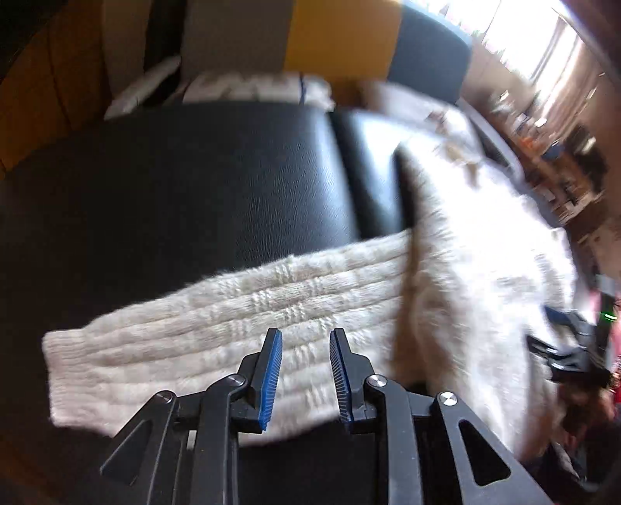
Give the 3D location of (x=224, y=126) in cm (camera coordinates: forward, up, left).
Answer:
(31.4, 22.4, 13.2)

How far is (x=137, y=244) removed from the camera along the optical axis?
0.707ft

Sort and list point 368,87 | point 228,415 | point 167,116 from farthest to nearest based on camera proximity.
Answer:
point 368,87 > point 167,116 > point 228,415

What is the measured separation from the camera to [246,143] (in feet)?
0.98

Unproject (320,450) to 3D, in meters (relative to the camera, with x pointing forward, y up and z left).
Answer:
(0.165, -0.158, -0.011)

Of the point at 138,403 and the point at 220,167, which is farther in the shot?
the point at 220,167

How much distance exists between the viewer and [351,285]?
22.4cm

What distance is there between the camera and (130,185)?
0.813ft

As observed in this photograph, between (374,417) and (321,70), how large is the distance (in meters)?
0.99

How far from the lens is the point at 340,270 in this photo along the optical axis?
22.9cm

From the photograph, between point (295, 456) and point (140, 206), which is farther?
point (140, 206)

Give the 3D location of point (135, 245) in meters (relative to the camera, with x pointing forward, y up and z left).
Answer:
(0.214, 0.025, 0.190)

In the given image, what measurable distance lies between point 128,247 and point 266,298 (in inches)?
6.70

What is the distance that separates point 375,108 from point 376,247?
27.37 inches

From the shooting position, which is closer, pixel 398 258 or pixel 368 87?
pixel 398 258

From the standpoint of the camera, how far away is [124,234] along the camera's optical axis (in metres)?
0.22

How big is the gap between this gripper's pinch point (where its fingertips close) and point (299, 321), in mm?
78

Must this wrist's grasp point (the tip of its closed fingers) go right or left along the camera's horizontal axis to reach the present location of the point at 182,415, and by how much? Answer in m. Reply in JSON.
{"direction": "left", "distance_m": 0.045}

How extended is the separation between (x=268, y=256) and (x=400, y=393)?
0.601 feet

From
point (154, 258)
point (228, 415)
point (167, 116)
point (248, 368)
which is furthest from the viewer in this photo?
point (167, 116)

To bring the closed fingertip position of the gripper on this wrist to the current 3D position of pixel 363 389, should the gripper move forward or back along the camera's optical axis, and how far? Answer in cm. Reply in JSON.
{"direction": "back", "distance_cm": 5.1}

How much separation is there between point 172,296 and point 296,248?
0.13m

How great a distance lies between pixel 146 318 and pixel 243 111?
13.81 inches

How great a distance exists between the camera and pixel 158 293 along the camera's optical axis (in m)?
0.20

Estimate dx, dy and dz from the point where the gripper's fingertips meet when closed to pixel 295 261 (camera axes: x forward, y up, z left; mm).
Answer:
(94, 41, 11)

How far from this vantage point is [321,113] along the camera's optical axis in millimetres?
361

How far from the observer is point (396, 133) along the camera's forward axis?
1.181ft
